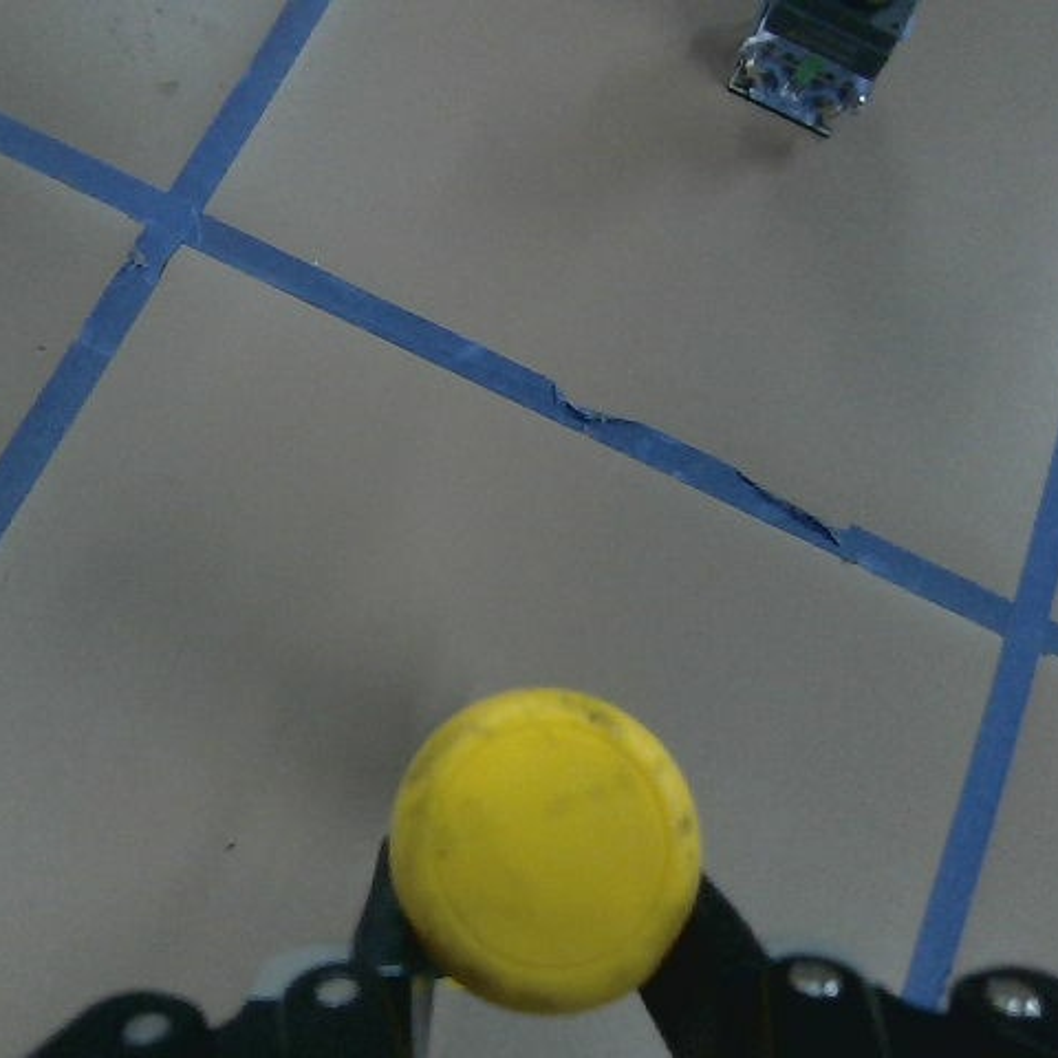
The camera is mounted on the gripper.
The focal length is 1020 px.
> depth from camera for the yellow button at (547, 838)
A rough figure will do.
~13 centimeters
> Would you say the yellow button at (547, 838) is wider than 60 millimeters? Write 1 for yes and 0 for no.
0
